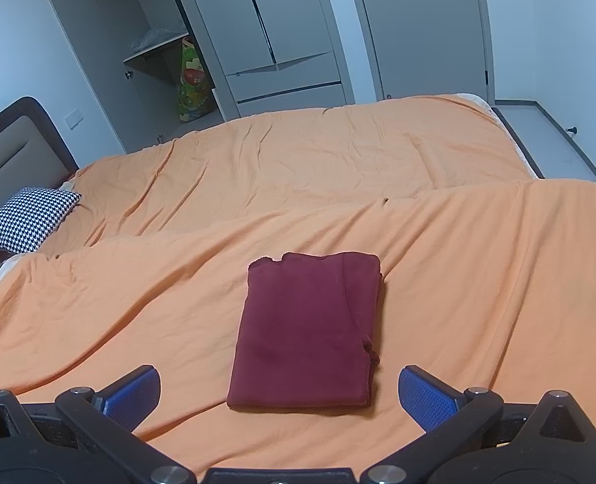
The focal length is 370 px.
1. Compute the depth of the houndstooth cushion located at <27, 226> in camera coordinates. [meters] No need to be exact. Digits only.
1.29
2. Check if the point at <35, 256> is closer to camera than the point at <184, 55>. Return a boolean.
True
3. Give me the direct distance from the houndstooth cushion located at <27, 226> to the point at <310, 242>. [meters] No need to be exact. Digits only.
1.33
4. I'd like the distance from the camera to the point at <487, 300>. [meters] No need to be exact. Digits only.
0.48
